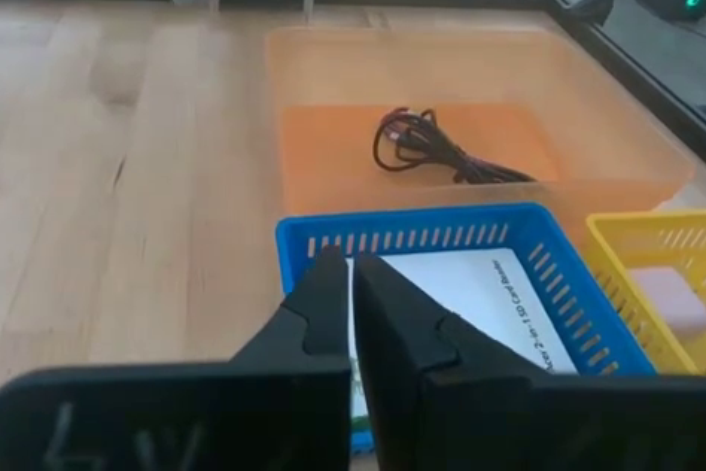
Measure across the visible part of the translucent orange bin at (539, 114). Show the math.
True size: about 27.4 cm
Edges: (279, 126), (666, 137)
Size in the image = sqrt((666 - 279)^2 + (137 - 126)^2) = 387 px
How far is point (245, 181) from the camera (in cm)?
34.6
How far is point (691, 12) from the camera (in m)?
2.952
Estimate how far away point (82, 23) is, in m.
0.490
